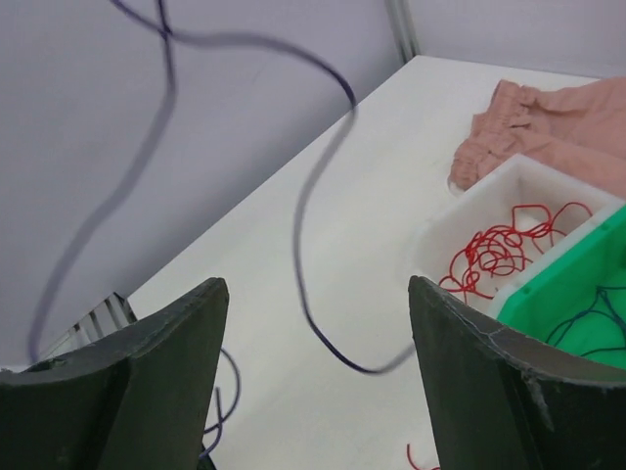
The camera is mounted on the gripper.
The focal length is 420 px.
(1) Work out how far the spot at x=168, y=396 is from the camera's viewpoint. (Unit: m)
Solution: 0.092 m
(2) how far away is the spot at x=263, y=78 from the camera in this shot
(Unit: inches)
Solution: 28.2 in
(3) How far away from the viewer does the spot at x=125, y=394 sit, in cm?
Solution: 7.2 cm
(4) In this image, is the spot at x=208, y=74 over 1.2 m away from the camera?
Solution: No
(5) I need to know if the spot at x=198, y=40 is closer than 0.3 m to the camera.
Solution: No
